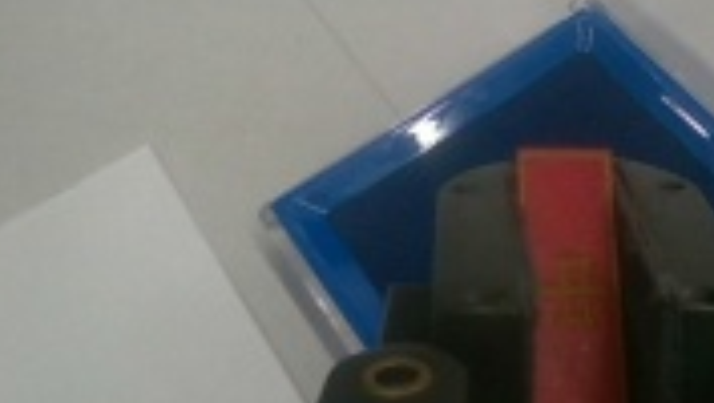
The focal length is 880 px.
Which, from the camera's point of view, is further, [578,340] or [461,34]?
[461,34]

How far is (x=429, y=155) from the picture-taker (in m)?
0.179

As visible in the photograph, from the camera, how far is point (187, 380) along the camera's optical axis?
182mm

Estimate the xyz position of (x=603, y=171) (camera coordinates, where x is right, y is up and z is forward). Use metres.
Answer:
(0.030, 0.004, 0.104)

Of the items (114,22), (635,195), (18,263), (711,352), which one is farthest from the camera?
(114,22)

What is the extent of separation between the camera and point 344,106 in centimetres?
20.9

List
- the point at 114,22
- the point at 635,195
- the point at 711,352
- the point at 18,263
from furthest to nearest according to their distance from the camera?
the point at 114,22, the point at 18,263, the point at 635,195, the point at 711,352

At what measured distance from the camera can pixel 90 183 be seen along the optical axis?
0.213m

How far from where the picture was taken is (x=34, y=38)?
0.797 feet

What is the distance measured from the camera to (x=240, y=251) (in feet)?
0.642

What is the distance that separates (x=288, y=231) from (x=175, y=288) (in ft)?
0.109

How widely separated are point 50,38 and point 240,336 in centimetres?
10.6

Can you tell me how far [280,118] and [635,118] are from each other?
0.084m

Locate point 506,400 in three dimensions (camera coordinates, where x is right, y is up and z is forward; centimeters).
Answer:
(1.3, -1.8, 7.7)

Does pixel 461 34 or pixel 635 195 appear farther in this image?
pixel 461 34

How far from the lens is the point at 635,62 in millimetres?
176

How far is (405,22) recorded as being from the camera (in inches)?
8.62

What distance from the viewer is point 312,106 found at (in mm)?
211

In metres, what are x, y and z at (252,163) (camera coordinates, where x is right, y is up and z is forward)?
(-0.023, 0.009, 0.207)

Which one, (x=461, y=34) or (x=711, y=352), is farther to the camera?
(x=461, y=34)

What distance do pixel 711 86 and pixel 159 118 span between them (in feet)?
0.429

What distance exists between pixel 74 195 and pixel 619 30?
12.9cm

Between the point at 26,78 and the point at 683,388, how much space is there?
203mm
